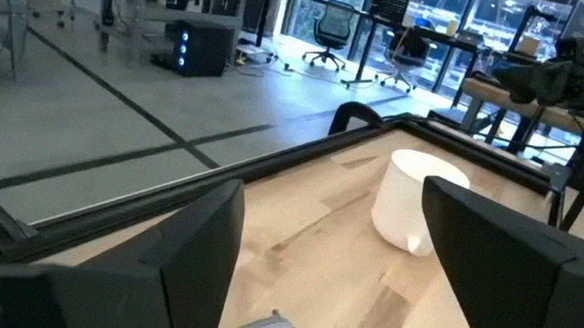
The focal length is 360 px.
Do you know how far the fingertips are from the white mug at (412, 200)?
~28.2 cm

